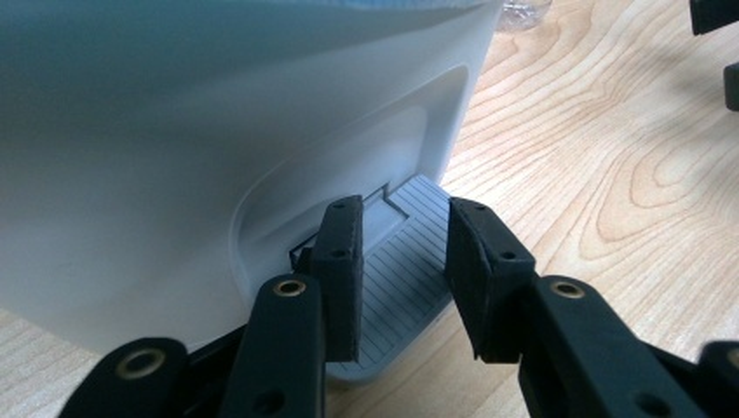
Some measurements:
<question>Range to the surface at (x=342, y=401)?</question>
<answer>~0.111 meters.</answer>
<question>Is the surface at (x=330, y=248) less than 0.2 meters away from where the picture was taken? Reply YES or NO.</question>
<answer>YES.</answer>
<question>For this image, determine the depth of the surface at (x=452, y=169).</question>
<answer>~0.176 meters.</answer>
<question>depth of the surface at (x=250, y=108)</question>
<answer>~0.059 meters.</answer>
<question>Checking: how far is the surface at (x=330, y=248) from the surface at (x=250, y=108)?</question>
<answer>~0.031 meters.</answer>
